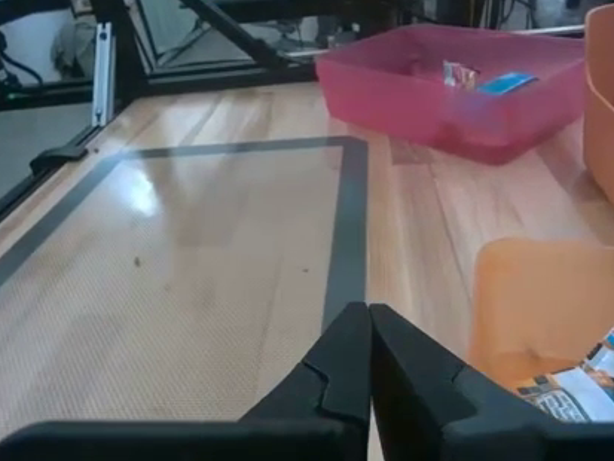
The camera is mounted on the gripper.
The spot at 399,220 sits fifteen inches from the camera.
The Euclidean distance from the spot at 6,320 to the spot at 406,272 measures eleven inches.
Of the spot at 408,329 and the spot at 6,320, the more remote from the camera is the spot at 6,320.
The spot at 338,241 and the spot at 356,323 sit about eleven inches from each other.
